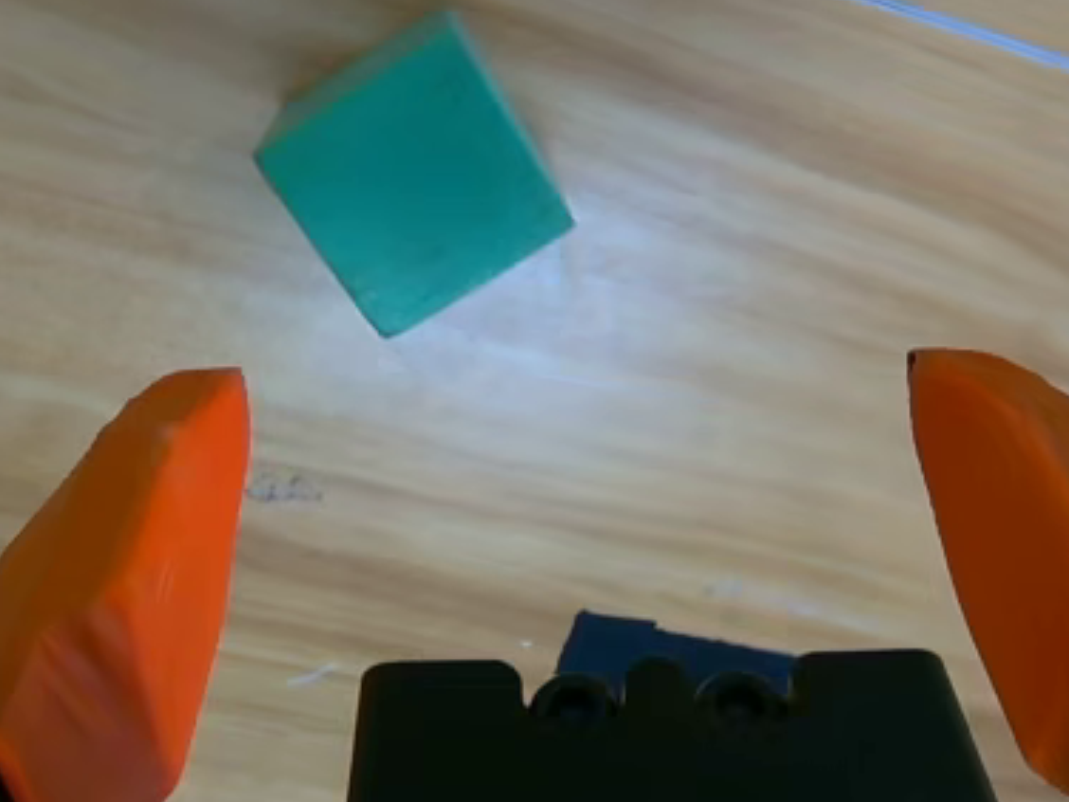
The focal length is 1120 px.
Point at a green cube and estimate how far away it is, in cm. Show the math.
Position in the image: (405, 166)
Endpoints: (310, 239), (513, 114)
Span in the image = √((513 - 310)² + (239 - 114)²) = 238 px
Physical span ≈ 4.0 cm
Depth = focal length × physical span / span in the image = 1120 × 4.0 / 238 = 18.8 cm
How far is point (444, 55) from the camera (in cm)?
18.1
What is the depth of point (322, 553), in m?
0.262
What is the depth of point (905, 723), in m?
0.075
